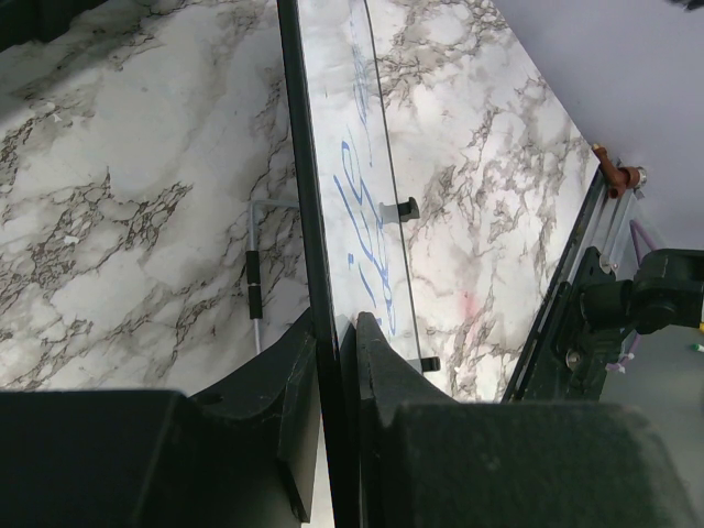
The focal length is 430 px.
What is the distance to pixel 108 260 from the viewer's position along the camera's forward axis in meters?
0.293

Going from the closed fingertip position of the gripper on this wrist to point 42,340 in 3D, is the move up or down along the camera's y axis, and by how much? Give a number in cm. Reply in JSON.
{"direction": "down", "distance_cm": 2.5}

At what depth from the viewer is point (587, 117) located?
709mm

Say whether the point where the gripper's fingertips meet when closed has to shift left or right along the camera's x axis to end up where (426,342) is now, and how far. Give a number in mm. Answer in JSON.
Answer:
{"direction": "right", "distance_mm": 78}

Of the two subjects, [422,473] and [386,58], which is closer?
[422,473]

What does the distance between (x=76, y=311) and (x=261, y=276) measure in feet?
0.426

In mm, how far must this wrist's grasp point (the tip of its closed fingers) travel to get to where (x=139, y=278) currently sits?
210

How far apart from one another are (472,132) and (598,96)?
0.292m

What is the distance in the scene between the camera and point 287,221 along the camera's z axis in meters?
0.374

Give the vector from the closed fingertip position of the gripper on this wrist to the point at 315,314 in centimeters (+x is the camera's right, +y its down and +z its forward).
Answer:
(-0.4, -0.7, -3.3)

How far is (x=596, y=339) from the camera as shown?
578 millimetres

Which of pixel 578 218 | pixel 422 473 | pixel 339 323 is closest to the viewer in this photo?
pixel 422 473

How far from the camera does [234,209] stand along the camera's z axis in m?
0.350

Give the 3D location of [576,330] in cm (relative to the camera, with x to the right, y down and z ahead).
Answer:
(29.3, 8.1, 56.4)

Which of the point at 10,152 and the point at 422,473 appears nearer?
the point at 422,473

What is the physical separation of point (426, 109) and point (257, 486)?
503 mm

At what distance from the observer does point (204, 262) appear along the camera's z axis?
32.8 centimetres

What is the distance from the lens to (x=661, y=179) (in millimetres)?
718

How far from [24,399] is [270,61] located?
419 millimetres

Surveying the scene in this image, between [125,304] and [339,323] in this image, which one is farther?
[125,304]

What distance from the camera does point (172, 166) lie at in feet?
1.079

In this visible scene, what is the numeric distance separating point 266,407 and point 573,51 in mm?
766

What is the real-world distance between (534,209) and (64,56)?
535 millimetres

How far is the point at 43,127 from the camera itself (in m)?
0.287

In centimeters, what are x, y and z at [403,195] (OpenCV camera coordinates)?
(5.1, -7.8, 45.5)

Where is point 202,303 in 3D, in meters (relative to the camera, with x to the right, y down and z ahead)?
(-0.114, 0.025, 0.322)

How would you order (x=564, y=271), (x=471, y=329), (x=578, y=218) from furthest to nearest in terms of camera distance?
(x=578, y=218) → (x=564, y=271) → (x=471, y=329)
